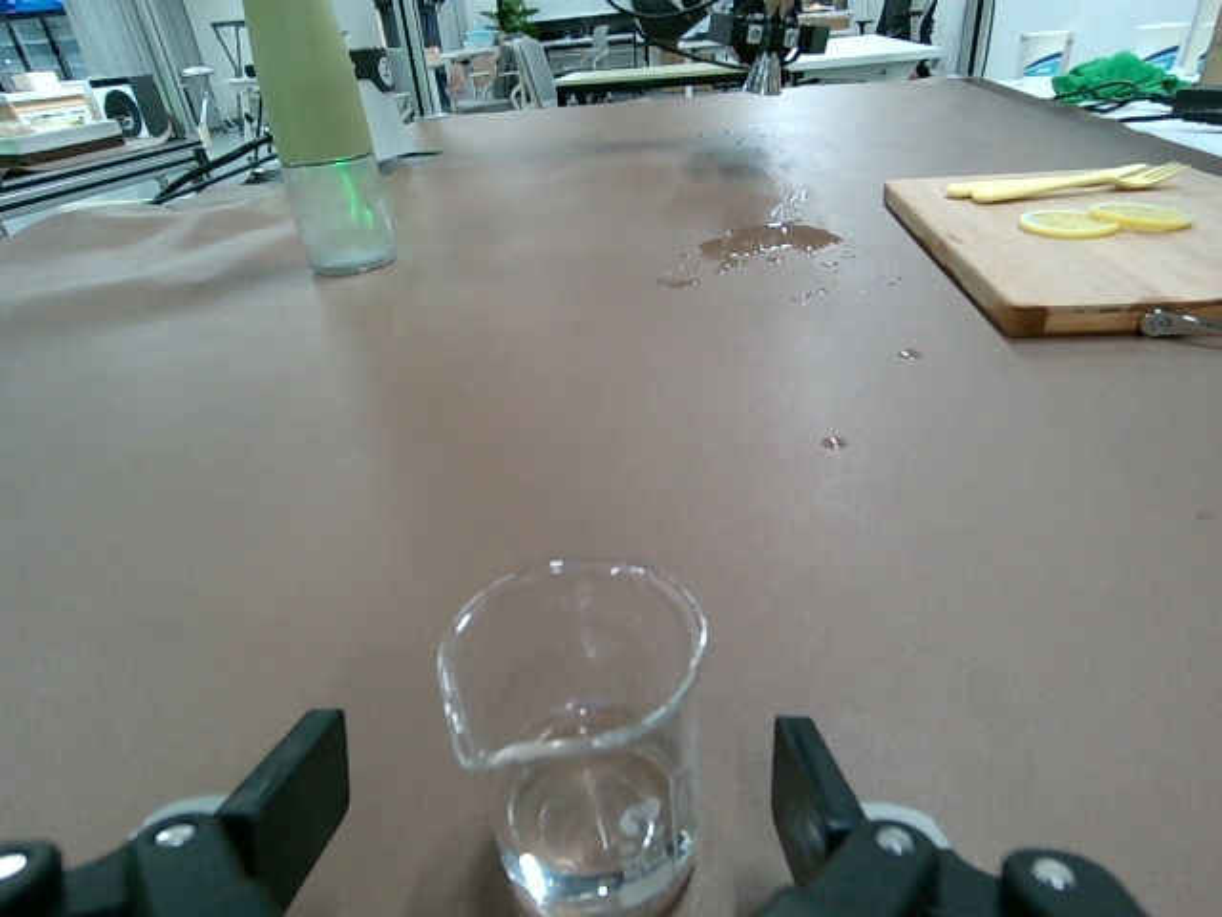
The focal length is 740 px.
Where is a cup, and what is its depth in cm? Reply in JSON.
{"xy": [569, 660], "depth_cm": 20.6}
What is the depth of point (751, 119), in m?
1.213
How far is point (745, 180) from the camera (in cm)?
77.9
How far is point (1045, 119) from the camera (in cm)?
97.5
